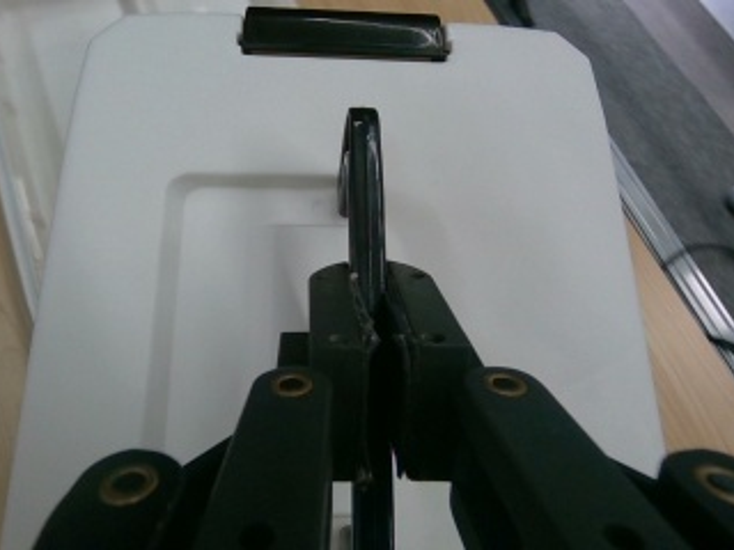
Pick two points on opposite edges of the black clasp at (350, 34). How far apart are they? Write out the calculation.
Real size ≈ 6.8 cm
Edge pixels: (242, 30), (446, 38)
Size in the image = sqrt((446 - 242)^2 + (38 - 30)^2) = 204 px
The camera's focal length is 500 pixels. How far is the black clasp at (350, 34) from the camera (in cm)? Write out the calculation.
Depth = focal length * real size / size in the image = 500 * 6.8 / 204 = 16.7 cm
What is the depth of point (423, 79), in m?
0.17
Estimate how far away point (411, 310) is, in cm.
8.7
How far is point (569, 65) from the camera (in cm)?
17.7
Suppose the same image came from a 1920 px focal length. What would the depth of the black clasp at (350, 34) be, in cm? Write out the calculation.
Depth = focal length * real size / size in the image = 1920 * 6.8 / 204 = 64.0 cm
